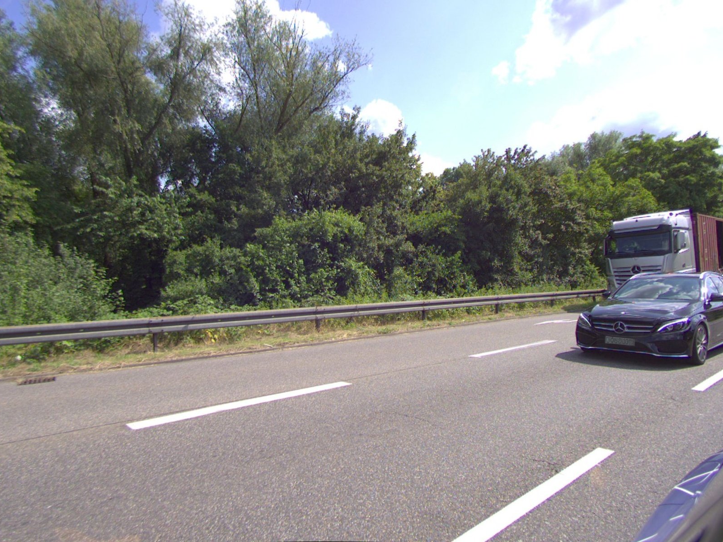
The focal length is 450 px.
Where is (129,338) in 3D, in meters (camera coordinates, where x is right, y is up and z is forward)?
(-4.95, -1.38, 9.27)

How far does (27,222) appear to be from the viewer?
1965 centimetres

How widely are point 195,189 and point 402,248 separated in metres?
11.4

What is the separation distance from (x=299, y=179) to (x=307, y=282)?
21.0 ft

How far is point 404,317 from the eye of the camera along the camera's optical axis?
48.2ft

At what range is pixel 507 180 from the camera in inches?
898

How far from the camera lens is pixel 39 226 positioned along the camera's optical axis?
20055 millimetres

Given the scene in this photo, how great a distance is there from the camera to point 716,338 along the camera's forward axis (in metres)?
8.66

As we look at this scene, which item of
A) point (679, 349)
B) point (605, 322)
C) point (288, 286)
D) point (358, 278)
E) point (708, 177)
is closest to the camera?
point (679, 349)

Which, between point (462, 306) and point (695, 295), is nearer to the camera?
point (695, 295)

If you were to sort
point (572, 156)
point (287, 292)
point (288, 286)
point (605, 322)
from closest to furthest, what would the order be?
1. point (605, 322)
2. point (287, 292)
3. point (288, 286)
4. point (572, 156)

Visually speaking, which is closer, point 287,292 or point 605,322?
point 605,322

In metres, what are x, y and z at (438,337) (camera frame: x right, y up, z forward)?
(1.89, -1.58, 11.27)

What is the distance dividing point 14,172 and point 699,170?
177 feet

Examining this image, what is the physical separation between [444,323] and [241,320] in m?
6.51

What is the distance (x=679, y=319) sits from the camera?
7.28 m

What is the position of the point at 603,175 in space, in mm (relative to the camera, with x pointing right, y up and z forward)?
(18917, 7198, 36728)

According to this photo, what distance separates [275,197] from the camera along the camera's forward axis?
22440 millimetres

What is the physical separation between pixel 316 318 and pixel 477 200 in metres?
12.6

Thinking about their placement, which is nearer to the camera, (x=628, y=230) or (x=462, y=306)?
(x=462, y=306)

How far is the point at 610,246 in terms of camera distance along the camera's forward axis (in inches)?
790

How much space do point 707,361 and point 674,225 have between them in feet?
43.0

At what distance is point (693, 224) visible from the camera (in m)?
19.4
